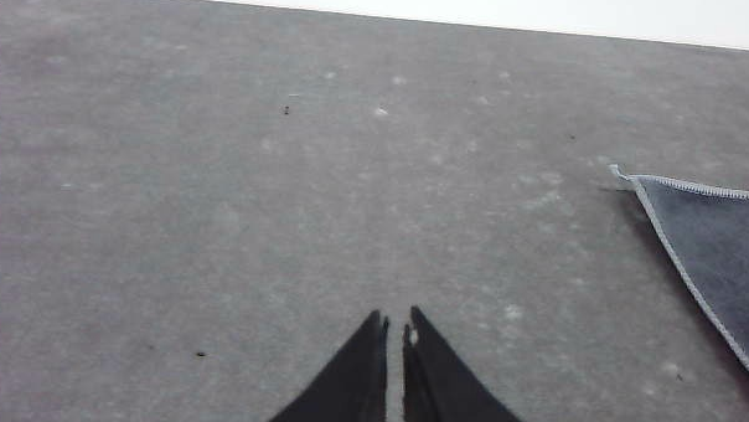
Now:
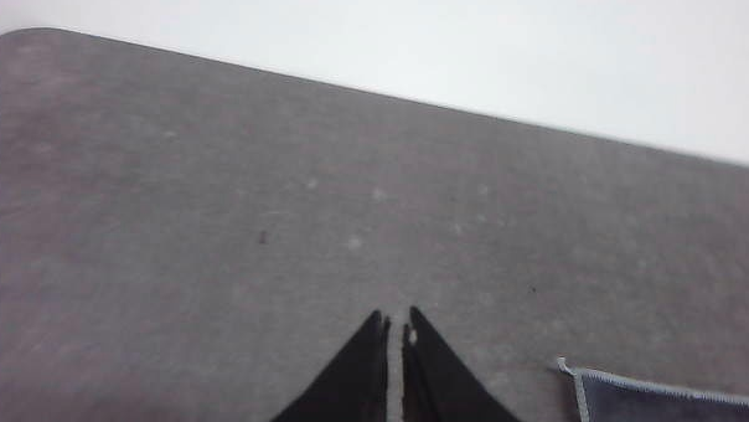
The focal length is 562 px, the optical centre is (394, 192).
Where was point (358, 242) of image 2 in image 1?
[385, 111]
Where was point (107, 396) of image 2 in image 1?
[142, 217]
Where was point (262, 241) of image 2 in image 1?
[286, 112]
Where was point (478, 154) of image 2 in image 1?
[492, 52]
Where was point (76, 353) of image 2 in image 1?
[106, 189]
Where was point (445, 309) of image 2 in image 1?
[484, 152]
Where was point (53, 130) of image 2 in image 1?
[66, 47]
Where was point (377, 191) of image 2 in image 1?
[396, 78]
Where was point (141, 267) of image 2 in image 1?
[166, 131]
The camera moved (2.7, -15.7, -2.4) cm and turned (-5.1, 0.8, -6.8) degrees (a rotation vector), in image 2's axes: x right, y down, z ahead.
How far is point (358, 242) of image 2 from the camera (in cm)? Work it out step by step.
Same point in image 1: (385, 111)
Lens distortion: small
Corrected for the turn = (385, 111) rotated by (5.1, -0.8, 6.8) degrees = (390, 58)
Disparity in y = 58 - 242 = -184 px
Pixels from centre = 58 - 192 = -134 px
Depth = (focal length × move down - pixels from centre × move ahead) / disparity = (562 × (-15.7) - (-134) × (-2.4)) / (-184) = (-8823.4 - 321.6) / (-184) = -9145 / (-184) = 49.7 cm
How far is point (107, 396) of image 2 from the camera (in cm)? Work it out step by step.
Same point in image 1: (142, 217)
Lens distortion: small
Corrected for the turn = (142, 217) rotated by (5.1, -0.8, 6.8) degrees = (134, 136)
Disparity in y = 136 - 396 = -260 px
Pixels from centre = 136 - 192 = -56 px
Depth = (focal length × move down - pixels from centre × move ahead) / disparity = (562 × (-15.7) - (-56) × (-2.4)) / (-260) = (-8823.4 - 134.4) / (-260) = -8957.8 / (-260) = 34.5 cm
